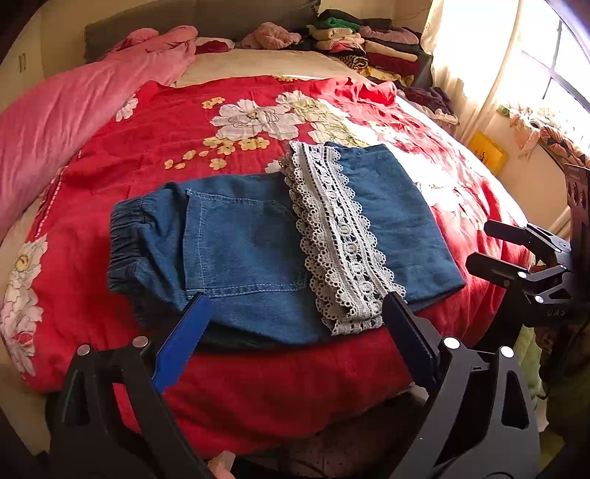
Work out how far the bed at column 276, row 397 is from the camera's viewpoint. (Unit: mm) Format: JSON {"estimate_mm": 148}
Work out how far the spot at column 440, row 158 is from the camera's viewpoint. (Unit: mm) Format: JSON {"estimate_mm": 378}
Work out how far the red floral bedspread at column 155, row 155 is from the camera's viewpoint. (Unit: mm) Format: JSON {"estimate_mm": 280}
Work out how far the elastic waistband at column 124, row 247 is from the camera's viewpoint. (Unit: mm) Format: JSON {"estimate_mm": 140}
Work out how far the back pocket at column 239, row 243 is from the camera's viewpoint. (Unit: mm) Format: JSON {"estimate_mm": 193}
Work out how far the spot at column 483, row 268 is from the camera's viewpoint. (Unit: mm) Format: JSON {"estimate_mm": 123}
